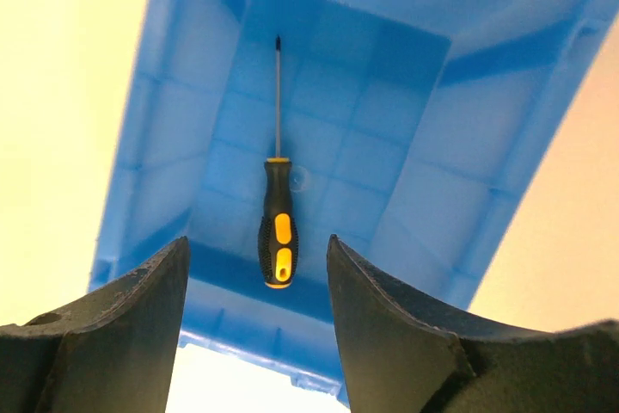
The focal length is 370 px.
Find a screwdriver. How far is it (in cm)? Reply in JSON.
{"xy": [277, 234], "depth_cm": 23.5}
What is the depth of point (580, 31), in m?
0.12
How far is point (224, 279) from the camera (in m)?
0.27
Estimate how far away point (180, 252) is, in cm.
13.1
